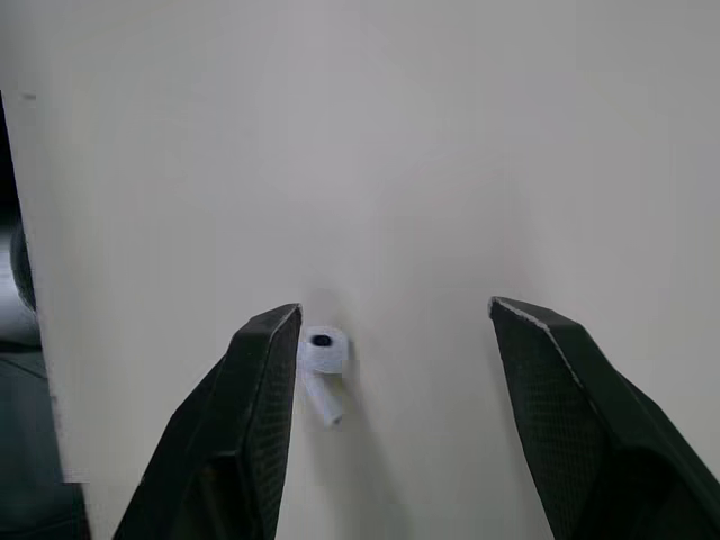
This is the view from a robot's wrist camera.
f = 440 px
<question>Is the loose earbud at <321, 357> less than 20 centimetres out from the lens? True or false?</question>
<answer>true</answer>
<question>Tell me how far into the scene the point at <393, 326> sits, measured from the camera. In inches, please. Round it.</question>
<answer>5 inches</answer>
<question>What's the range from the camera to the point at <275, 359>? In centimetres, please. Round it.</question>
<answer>8 centimetres</answer>
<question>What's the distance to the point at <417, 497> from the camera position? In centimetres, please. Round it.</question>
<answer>12 centimetres</answer>
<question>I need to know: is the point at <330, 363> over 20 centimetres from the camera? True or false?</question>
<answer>false</answer>
